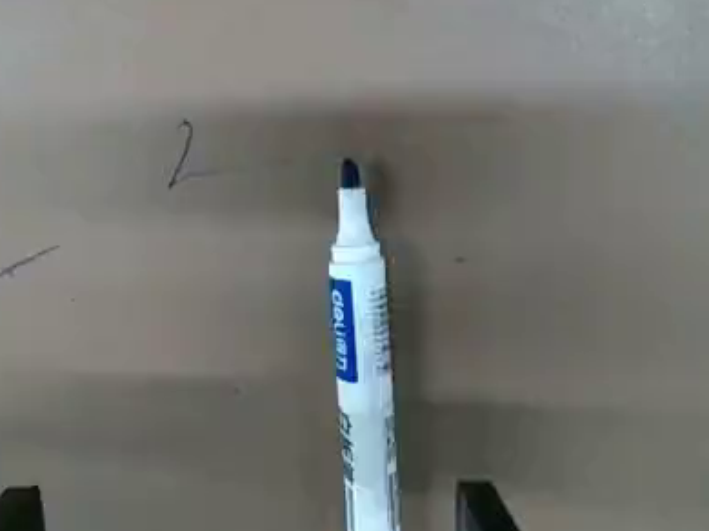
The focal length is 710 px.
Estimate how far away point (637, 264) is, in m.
0.17
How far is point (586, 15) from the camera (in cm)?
16.4
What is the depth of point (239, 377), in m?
0.21
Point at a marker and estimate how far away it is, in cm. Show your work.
Location: (366, 439)
Edge pixels: (337, 399), (393, 396)
Size in pixels = √((393 - 337)² + (399 - 396)²) = 56 px
Physical size ≈ 1.4 cm
Distance = focal length · physical size / size in pixels = 710 · 1.4 / 56 = 17.7 cm
